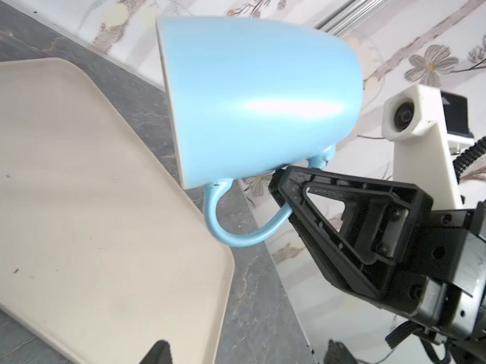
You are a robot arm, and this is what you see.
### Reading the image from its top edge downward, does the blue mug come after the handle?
no

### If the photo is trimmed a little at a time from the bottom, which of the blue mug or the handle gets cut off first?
the handle

